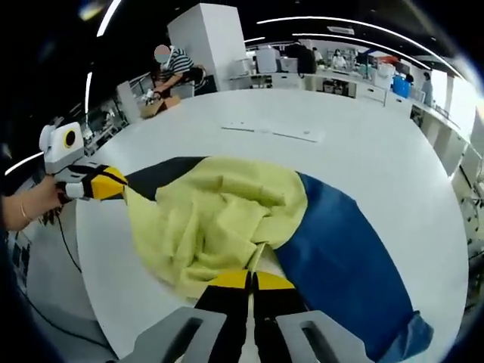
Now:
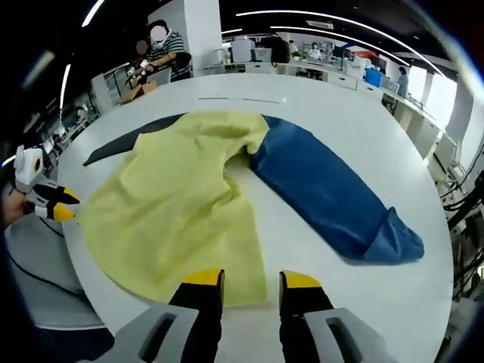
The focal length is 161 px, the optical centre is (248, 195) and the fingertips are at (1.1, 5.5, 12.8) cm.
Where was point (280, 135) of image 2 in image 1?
[321, 216]
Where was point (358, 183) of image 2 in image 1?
[391, 275]
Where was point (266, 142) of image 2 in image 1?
[303, 230]
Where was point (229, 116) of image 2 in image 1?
[259, 171]
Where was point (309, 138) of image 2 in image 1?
[352, 214]
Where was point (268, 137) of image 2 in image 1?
[307, 220]
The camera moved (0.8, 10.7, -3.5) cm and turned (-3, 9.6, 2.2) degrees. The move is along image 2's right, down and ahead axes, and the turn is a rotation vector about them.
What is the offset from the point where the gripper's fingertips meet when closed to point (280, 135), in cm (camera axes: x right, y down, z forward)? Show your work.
Same point in image 1: (321, 216)
Lens distortion: small
Without the rotation = (321, 216) rotated by (3, -9.6, -2.2) degrees = (291, 204)
Shift in y = 204 - 135 = 69 px
Pixels from centre = 204 - 195 = 9 px
Depth = (focal length * move down - pixels from centre * move ahead) / shift = (161 * 10.7 - 9 * (-3.5)) / 69 = (1722.7 - (-31.5)) / 69 = 1754.2 / 69 = 25.4 cm
Right of the camera: about 5.5 cm
Down from the camera: about -10.1 cm
From the fingertips = (right, down, depth) - fingertips = (5.5, -10.1, 25.4) - (1.1, 5.5, 12.8) = (4.4, -15.6, 12.6) cm
If I closed now, would that point be between the fingertips? no
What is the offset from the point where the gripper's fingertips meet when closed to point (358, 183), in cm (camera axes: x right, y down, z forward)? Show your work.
Same point in image 1: (391, 275)
Lens distortion: too large to triangulate
Depth by eye: about 18.5 cm
Right of the camera: about 15.2 cm
Down from the camera: about -1.7 cm
From the fingertips = (right, down, depth) - fingertips = (15.2, -1.7, 18.5) - (1.1, 5.5, 12.8) = (14.1, -7.2, 5.7) cm
If I closed now, would that point be between the fingertips? no
